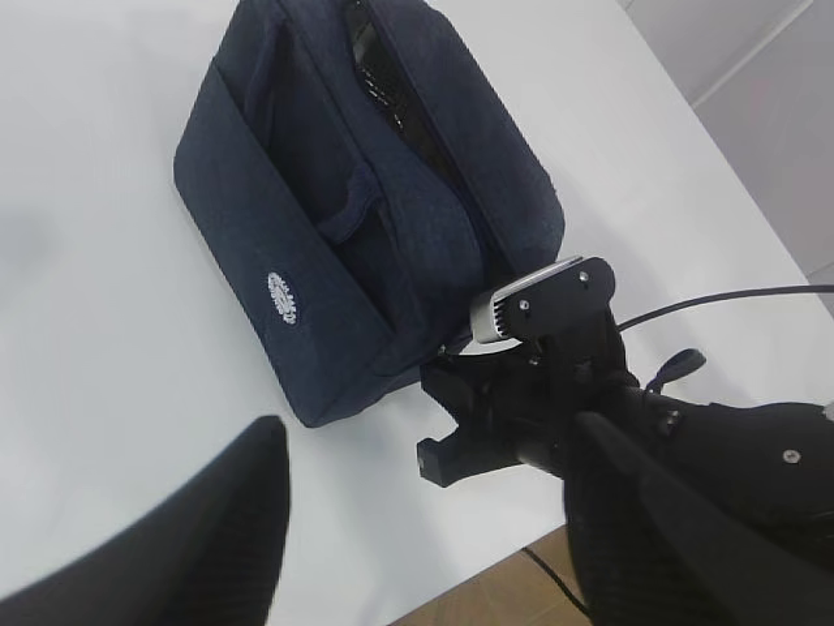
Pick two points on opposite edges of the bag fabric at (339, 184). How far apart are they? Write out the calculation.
Physical span ≈ 21.5 cm
Endpoints: (212, 252), (499, 101)
Span in pixels = √((499 − 212)² + (252 − 101)²) = 324 px
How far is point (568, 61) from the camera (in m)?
0.747
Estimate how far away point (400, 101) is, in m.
0.350
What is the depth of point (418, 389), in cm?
46.7
